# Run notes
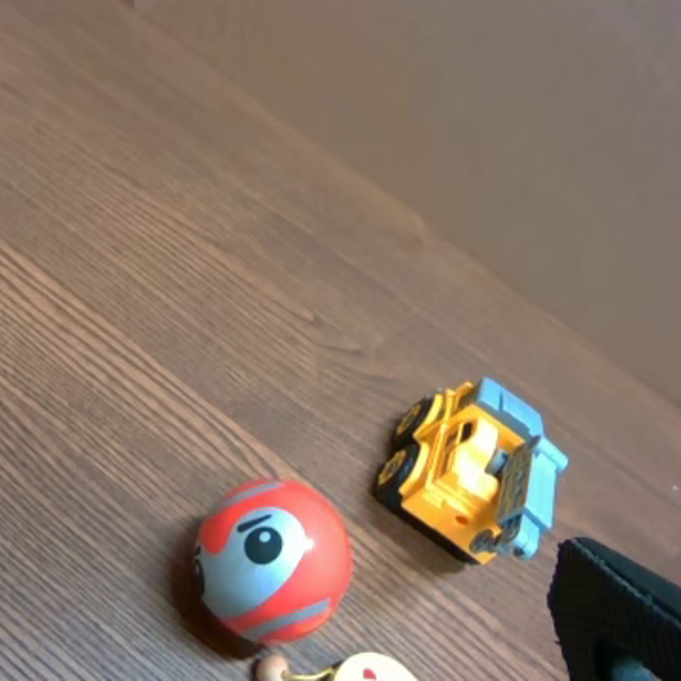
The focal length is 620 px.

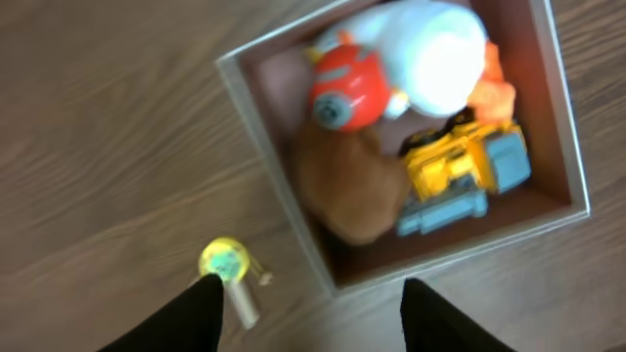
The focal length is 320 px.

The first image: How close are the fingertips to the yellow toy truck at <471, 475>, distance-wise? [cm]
21.0
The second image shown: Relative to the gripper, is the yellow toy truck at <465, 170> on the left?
nope
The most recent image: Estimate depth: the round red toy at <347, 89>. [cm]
20.1
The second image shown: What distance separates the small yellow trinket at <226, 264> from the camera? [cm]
33.8
